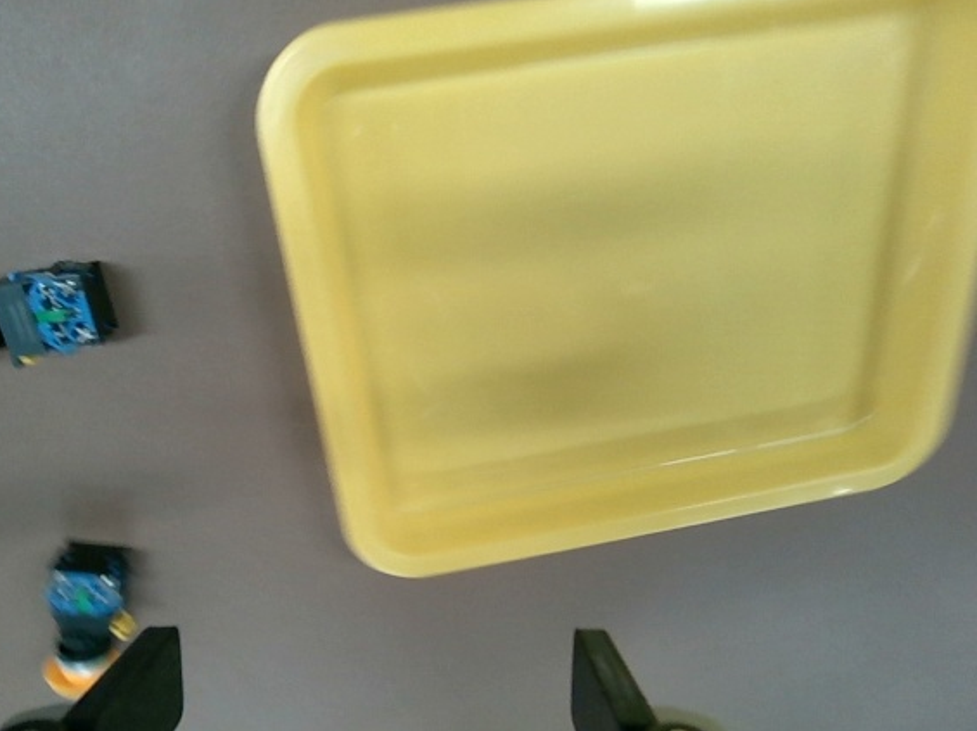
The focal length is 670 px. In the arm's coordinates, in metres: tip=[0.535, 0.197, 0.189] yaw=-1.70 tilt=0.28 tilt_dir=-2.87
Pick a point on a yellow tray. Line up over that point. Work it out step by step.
Yellow tray: pixel (628, 249)
Going straight down, the gripper lands at: (361, 398)
Gap right in the image ≈ 0.134 m
Gap up in the image ≈ 0.065 m
Image right, in the arm's axes = (cos(yaw), sin(yaw)) = (cos(-1.70), sin(-1.70)) = (-0.129, -0.992)
Image up, in the arm's axes = (-sin(yaw), cos(yaw)) = (0.992, -0.129)
Move = gap right · image right + gap up · image up = 0.134 · (-0.129, -0.992) + 0.065 · (0.992, -0.129) = (0.047, -0.141) m
New position = tip + move = (0.535, 0.197) + (0.047, -0.141) = (0.582, 0.056) m
Length of the move = √(0.047² + (-0.141)²) = 0.149 m
Already lined up (within 0.02 m)? 0.149 ≥ 0.02, so no
